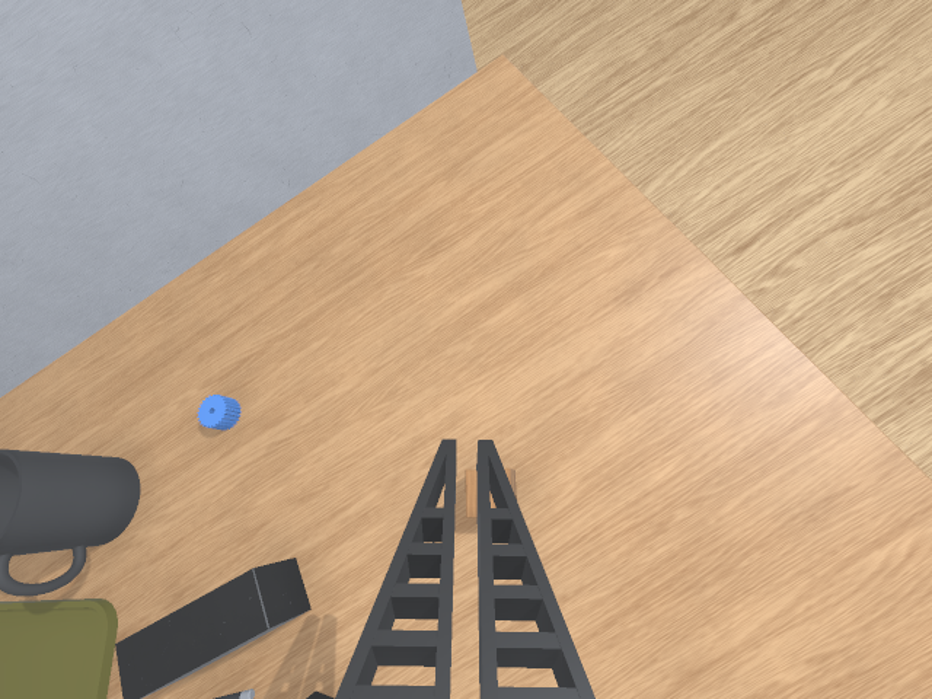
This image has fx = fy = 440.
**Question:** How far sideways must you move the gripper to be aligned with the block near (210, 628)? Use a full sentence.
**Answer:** For the fingers to line up with the block near (210, 628), the hand should shift 202 millimetres left.

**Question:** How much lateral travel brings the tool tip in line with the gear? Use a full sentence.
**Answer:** The lateral move that lines the hand up with the gear is 253 millimetres left.

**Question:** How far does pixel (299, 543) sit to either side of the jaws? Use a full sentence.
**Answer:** I need to move sideways to line up with pixel (299, 543), and the move is 157 millimetres left.

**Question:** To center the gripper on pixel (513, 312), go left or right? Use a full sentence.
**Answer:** Relative to my fingers, pixel (513, 312) is on my right.

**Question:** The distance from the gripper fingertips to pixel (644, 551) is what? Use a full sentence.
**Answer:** The separation between the fingertips and pixel (644, 551) measures 278 millimetres.

